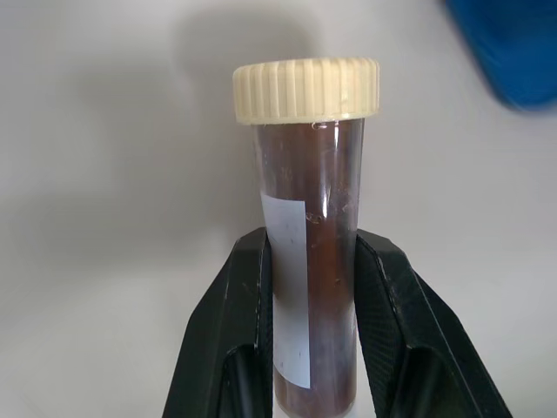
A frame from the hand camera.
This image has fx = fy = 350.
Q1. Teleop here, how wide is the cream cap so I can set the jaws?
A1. ~1.2 cm

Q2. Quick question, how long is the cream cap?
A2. ~3.2 cm

